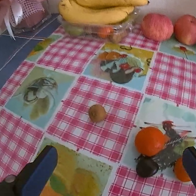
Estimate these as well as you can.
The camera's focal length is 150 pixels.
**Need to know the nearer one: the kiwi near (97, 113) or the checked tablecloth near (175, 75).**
the kiwi

